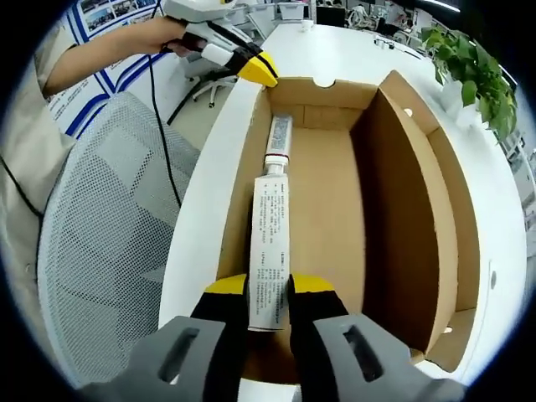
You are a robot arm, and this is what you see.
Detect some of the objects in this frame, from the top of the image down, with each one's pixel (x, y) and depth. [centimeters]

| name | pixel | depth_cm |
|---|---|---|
| white office chair | [198, 66] | 134.4 |
| white tube | [277, 153] | 20.1 |

